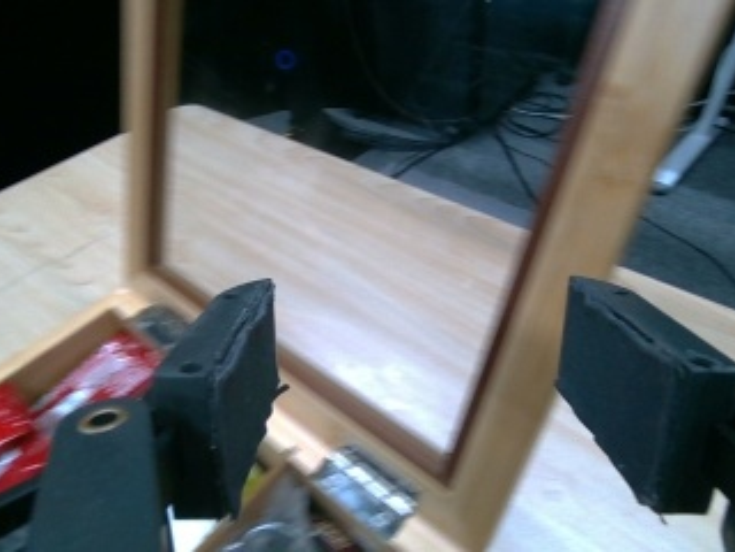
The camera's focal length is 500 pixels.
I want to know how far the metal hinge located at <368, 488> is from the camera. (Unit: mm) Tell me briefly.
From the viewpoint of this photo, the metal hinge located at <368, 488> is 187mm away.
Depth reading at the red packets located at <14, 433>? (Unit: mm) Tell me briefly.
The estimated depth of the red packets located at <14, 433> from the camera is 215mm.
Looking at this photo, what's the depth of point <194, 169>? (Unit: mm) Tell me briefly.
In camera coordinates, point <194, 169> has a depth of 508mm.
